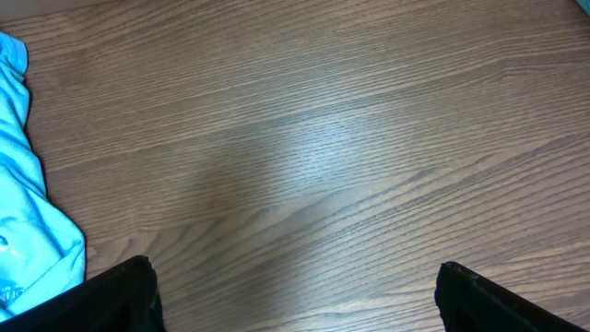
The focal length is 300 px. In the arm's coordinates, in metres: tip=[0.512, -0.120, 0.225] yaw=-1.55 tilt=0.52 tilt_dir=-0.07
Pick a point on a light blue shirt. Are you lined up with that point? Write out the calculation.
Light blue shirt: pixel (41, 239)
Where the gripper would land: (283, 210)
Offset right in the image: about -0.237 m
Offset up in the image: about -0.029 m
Image right, in the arm's axes = (cos(yaw), sin(yaw)) = (cos(-1.55), sin(-1.55)) = (0.021, -1.000)
Image up, in the arm's axes = (-sin(yaw), cos(yaw)) = (1.000, 0.021)
Move = offset right * image right + offset up * image up = -0.237 * (0.021, -1.000) + (-0.029) * (1.000, 0.021) = (-0.034, 0.236) m
Goal = tip + move = (0.512, -0.120) + (-0.034, 0.236) = (0.478, 0.116) m
Length of the move = sqrt((-0.034)^2 + 0.236^2) = 0.238 m
Lined up (within 0.02 m)? 0.238 >= 0.02, so no
